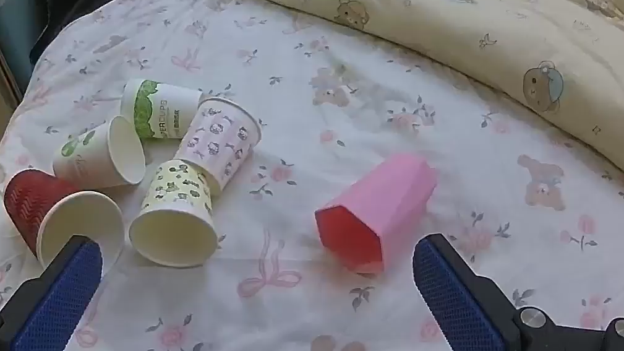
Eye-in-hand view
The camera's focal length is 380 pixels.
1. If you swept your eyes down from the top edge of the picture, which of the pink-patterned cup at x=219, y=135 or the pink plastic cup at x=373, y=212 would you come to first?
the pink-patterned cup
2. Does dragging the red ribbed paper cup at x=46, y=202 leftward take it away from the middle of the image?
yes
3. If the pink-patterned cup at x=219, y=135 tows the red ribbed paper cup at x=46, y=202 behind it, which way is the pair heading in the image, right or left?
right
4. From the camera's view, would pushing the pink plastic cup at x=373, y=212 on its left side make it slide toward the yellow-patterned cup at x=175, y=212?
no
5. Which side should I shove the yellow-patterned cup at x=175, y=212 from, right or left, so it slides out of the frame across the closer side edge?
right
